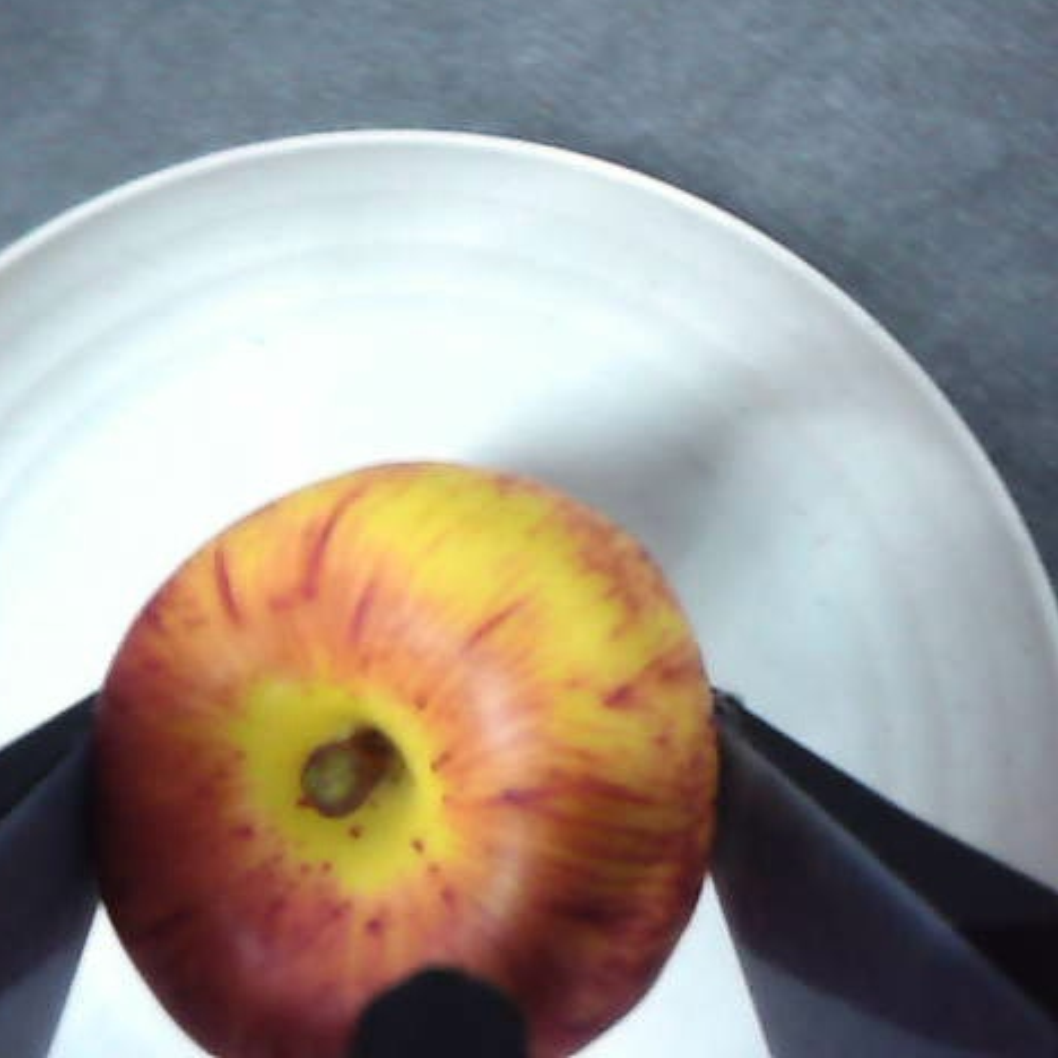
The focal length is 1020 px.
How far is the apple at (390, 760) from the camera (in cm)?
10.1
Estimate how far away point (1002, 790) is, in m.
0.155
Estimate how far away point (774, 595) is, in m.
0.171
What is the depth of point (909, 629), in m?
0.165
